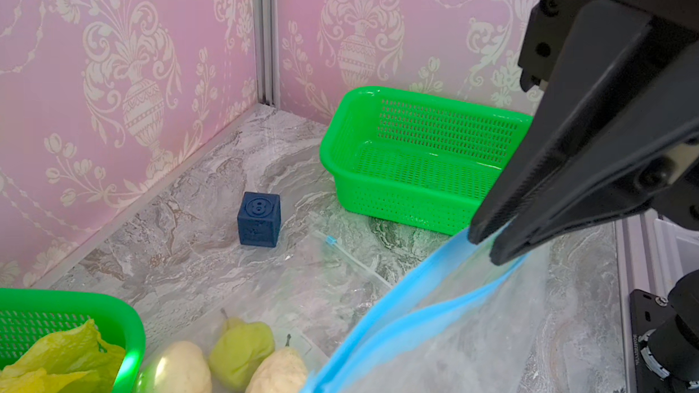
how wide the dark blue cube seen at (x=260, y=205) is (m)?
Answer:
0.06 metres
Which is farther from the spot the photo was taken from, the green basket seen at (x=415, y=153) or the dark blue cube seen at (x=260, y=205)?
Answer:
The green basket
